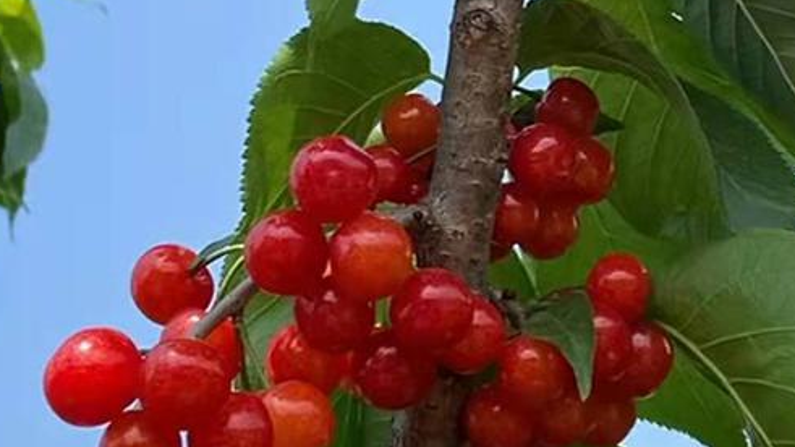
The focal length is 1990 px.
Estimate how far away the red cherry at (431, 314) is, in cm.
47.5
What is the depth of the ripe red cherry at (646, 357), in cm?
53.5
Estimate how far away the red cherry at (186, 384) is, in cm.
46.9
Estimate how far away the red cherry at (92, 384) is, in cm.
47.8
